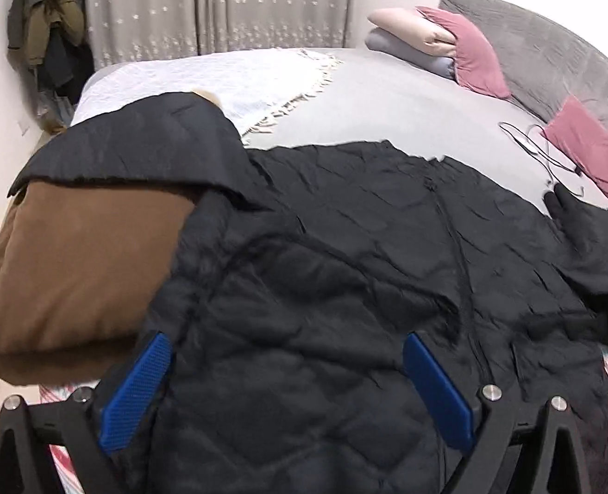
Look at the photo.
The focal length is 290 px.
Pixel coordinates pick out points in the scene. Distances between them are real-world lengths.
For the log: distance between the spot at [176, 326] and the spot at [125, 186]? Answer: Roughly 0.16 meters.
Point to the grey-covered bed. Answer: [389, 96]
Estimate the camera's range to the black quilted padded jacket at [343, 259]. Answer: Close to 0.21 meters.
